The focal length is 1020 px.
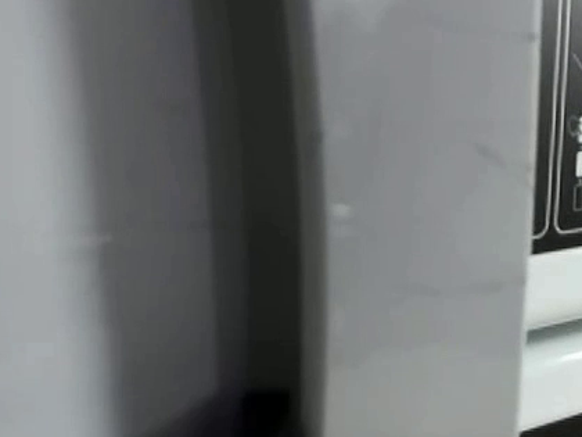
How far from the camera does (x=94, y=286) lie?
0.442ft

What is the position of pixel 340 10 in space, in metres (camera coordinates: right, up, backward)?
(0.007, 0.027, -0.134)

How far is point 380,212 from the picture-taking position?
143 millimetres

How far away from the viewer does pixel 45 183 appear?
0.420 feet

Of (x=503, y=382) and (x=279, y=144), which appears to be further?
(x=503, y=382)

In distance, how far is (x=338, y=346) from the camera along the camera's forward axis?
14.3 cm

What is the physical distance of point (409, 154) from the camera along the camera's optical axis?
143 mm

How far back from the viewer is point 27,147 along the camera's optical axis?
0.126 m

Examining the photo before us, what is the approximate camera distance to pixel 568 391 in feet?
1.215

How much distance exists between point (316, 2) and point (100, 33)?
0.089ft

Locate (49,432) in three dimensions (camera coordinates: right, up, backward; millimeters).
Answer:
(-31, -28, -132)

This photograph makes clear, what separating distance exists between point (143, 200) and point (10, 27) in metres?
0.028

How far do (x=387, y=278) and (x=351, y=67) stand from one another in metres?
0.030

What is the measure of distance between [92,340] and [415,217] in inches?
1.89

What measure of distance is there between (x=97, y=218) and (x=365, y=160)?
0.036 meters

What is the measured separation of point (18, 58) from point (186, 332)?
0.044m

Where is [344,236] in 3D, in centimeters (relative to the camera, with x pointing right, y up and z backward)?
(0.7, -0.3, -14.0)

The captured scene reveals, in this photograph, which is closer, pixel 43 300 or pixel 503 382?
pixel 43 300

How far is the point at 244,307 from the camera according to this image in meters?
0.150

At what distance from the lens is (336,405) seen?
14.5 cm
